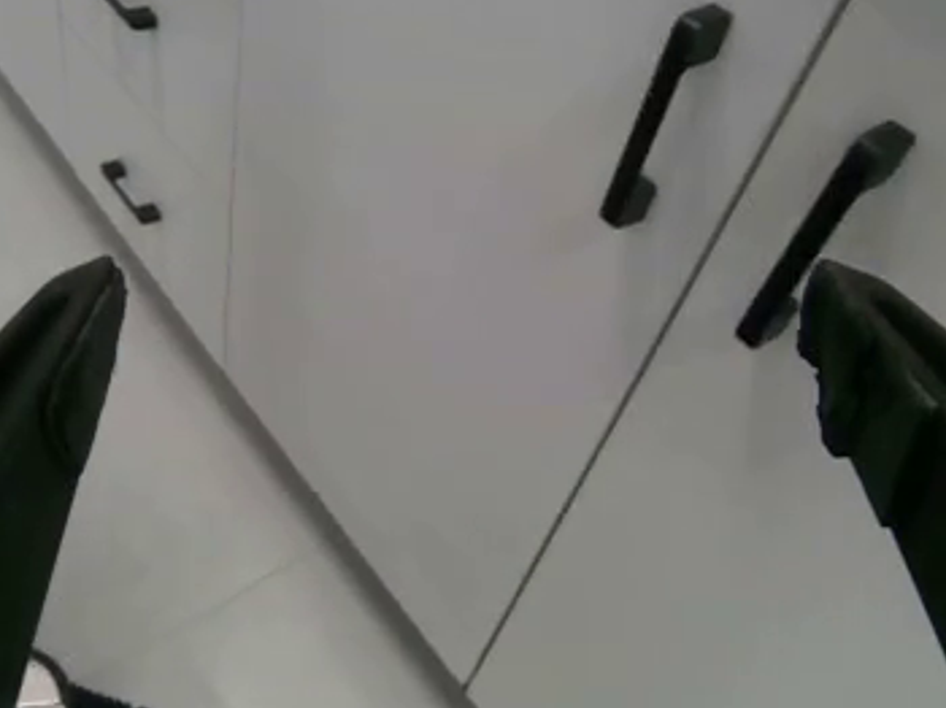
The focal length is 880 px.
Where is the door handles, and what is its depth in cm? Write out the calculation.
Position in the image: (660, 109)
Edge pixels: (612, 226), (711, 4)
Apparent size = sqrt((711 - 612)^2 + (226 - 4)^2) = 243 px
Real size: about 9.9 cm
Depth = focal length * real size / apparent size = 880 * 9.9 / 243 = 35.9 cm
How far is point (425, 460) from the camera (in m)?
0.656
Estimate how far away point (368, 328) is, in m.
0.661
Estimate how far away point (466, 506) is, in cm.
62.4
